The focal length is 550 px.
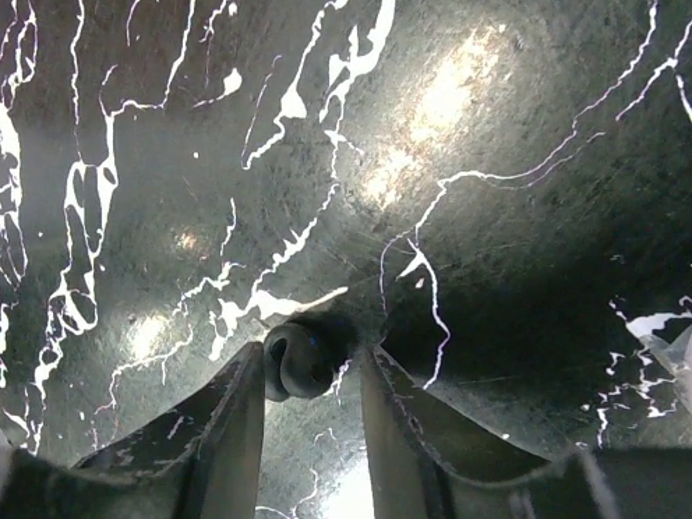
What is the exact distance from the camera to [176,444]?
0.08m

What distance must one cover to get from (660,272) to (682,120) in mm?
29

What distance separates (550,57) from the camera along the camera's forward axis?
0.367 feet

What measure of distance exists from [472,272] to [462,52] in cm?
4.9

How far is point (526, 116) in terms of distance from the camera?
4.59 inches

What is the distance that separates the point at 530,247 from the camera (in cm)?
12.3

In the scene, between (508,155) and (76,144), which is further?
(76,144)

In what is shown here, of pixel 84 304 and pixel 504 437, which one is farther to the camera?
pixel 84 304

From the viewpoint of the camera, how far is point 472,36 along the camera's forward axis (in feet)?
0.39

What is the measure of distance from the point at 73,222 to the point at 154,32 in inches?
3.33

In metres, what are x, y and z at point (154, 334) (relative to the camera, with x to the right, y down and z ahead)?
(-0.071, 0.028, 0.198)

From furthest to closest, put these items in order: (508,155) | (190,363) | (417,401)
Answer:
(190,363), (508,155), (417,401)

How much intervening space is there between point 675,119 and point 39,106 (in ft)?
0.66

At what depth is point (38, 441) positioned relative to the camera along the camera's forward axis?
27.3 cm

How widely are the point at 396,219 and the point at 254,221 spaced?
4.6 cm

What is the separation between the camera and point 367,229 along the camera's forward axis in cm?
14.2

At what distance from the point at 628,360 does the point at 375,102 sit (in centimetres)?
8.1

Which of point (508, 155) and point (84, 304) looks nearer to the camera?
point (508, 155)

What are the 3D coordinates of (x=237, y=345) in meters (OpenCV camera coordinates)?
(-0.036, 0.028, 0.178)

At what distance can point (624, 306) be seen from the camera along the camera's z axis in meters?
0.12

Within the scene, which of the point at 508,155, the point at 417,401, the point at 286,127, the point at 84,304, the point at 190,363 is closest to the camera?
the point at 417,401

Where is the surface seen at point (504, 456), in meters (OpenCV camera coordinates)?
(0.021, 0.026, 0.072)

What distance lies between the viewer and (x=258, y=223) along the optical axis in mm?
160
